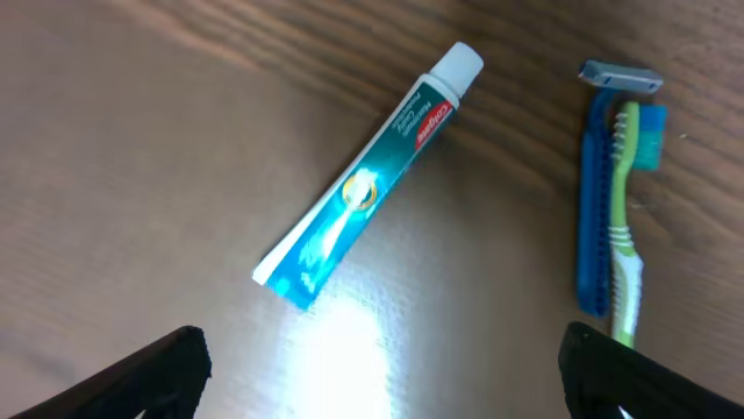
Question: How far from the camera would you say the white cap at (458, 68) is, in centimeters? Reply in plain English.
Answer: The camera is separated from the white cap at (458, 68) by 15.9 cm.

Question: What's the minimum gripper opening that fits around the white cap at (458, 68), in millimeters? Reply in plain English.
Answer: The estimated width of the white cap at (458, 68) is 17 mm.

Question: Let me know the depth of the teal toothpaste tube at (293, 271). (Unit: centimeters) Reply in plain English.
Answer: The camera is separated from the teal toothpaste tube at (293, 271) by 18.4 cm.

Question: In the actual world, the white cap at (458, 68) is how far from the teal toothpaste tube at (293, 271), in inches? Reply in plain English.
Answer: From the white cap at (458, 68) to the teal toothpaste tube at (293, 271) it is 4.7 in.

